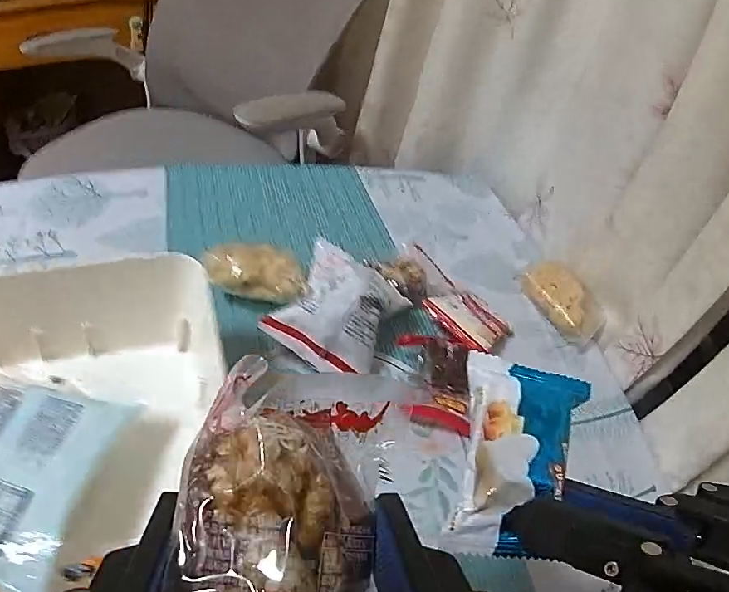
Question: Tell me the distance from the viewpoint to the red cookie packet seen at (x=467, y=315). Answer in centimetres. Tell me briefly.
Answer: In this image, the depth of the red cookie packet seen at (x=467, y=315) is roughly 43.8cm.

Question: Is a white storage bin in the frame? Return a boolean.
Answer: True

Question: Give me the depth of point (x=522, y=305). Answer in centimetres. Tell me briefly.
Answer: In this image, the depth of point (x=522, y=305) is roughly 53.0cm.

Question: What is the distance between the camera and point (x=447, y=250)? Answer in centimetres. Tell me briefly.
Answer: In this image, the depth of point (x=447, y=250) is roughly 55.9cm.

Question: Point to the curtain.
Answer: (x=643, y=149)

